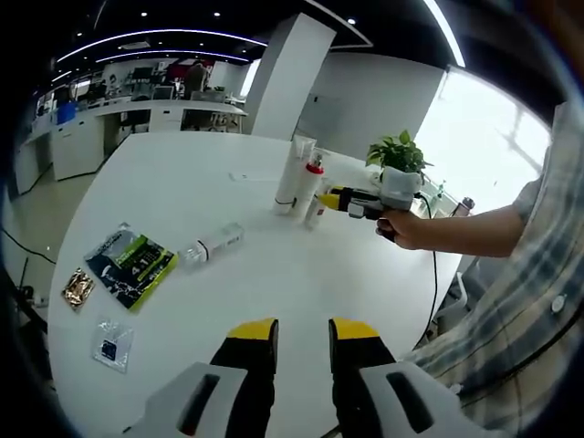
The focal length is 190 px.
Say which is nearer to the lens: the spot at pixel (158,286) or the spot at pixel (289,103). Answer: spot at pixel (158,286)
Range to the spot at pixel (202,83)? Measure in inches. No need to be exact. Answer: 91
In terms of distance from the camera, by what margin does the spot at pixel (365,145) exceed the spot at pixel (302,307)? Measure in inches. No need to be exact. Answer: 88
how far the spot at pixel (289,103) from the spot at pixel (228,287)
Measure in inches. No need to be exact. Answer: 113
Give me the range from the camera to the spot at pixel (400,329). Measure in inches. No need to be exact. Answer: 11
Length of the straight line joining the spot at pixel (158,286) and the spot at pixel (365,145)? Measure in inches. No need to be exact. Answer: 113
